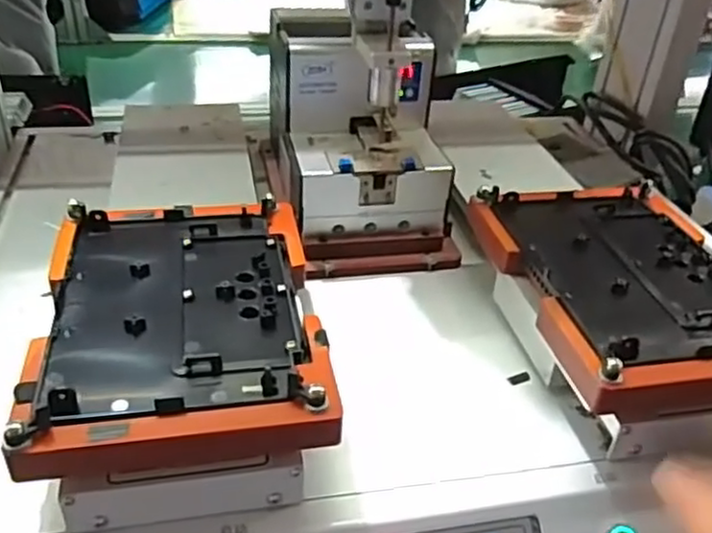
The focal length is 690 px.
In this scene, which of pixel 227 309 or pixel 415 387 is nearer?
pixel 227 309

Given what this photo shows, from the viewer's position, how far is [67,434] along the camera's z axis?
1.056ft

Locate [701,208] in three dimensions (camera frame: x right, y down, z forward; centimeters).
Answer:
(43.1, -7.2, 85.7)

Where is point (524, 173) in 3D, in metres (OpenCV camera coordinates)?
(0.160, -0.088, 0.655)

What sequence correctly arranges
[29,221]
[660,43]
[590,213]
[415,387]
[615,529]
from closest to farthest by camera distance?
[615,529] < [415,387] < [590,213] < [29,221] < [660,43]

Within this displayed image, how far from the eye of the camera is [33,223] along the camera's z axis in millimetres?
587

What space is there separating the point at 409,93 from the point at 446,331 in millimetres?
212

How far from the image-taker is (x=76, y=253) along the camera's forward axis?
0.444m

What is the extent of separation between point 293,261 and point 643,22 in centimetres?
49.6

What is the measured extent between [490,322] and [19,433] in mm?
324

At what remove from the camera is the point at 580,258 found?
48.5 centimetres

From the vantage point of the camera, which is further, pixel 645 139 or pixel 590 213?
pixel 645 139

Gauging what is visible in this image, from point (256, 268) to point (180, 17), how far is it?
56.40 inches

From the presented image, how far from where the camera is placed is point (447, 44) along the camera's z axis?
4.454 feet

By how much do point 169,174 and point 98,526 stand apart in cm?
33.4

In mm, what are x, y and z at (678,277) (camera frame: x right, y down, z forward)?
(222, 8, 472)

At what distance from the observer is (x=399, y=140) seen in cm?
57.7

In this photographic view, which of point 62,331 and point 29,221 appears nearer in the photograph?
point 62,331

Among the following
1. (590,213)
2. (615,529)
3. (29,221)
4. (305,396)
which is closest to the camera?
(305,396)

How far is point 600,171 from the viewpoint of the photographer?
2.390ft

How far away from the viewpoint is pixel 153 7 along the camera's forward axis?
1.700m

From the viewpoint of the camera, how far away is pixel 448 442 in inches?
16.68

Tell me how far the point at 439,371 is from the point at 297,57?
272 mm
